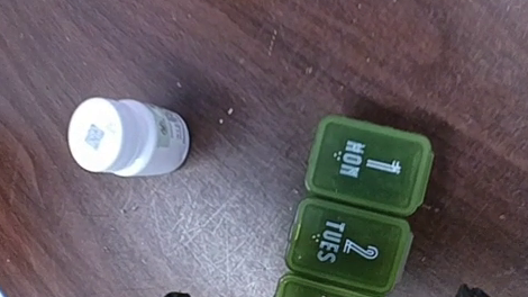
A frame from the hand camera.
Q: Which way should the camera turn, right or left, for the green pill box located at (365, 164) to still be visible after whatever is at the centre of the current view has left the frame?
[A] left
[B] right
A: B
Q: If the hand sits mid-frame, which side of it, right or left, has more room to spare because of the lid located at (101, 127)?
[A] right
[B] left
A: A
